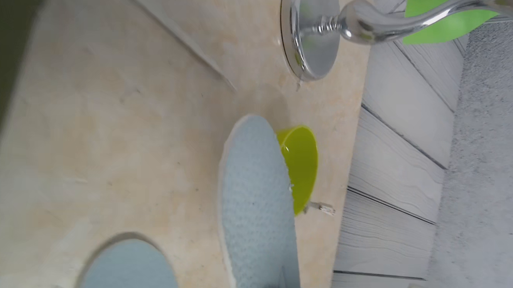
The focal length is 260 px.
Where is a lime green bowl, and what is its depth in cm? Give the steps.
Pixel: (297, 138)
Edge pixels: (293, 127), (310, 198)
Size in the image = √((310 − 293)² + (198 − 127)²) = 73 px
Actual size ≈ 9.5 cm
Distance = focal length × actual size / size in the image = 260 × 9.5 / 73 = 33.8 cm
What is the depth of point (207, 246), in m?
0.29
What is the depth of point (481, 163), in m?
0.61
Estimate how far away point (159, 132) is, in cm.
22.2
